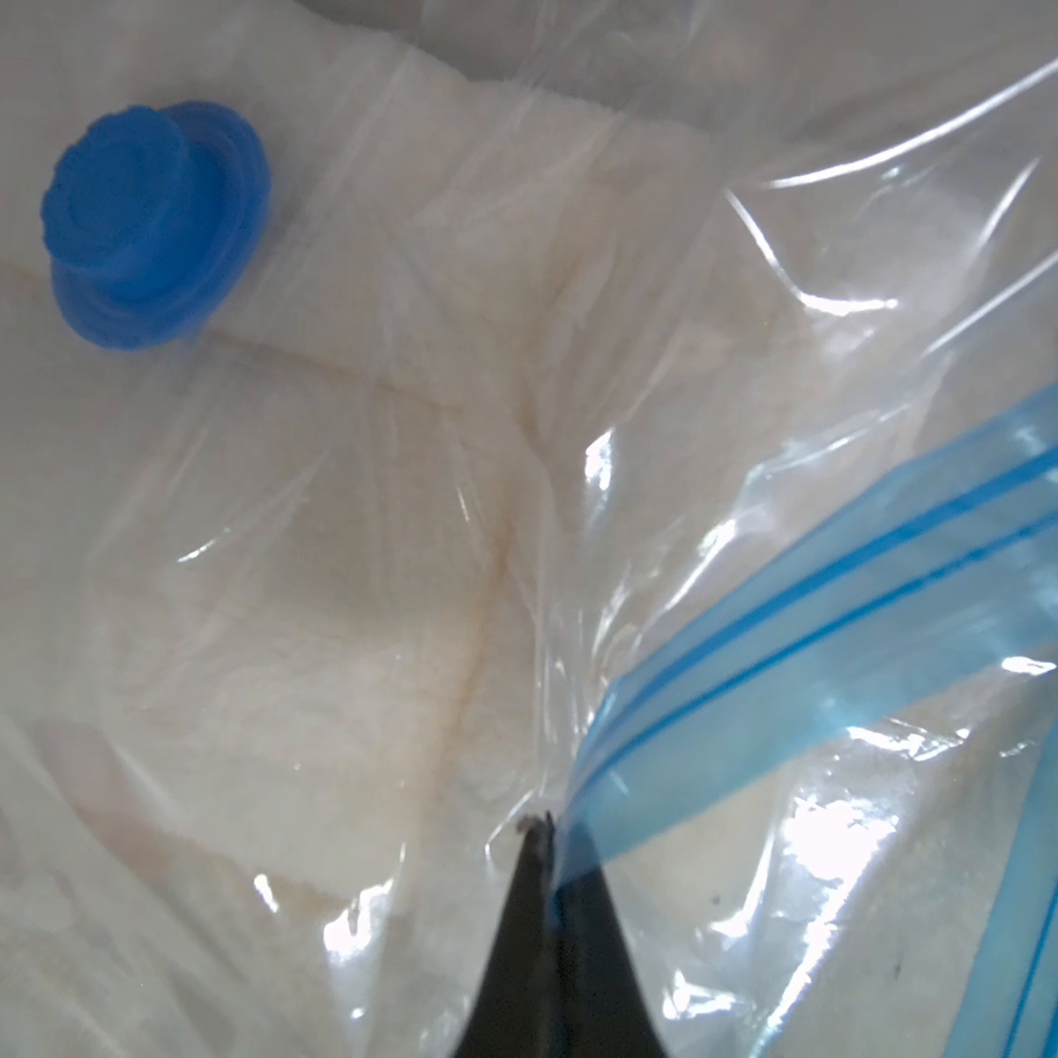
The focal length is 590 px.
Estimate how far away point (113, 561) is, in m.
0.15
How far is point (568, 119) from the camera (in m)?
0.14
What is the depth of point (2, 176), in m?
0.15
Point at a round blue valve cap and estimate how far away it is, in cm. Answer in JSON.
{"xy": [156, 200], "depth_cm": 13.6}
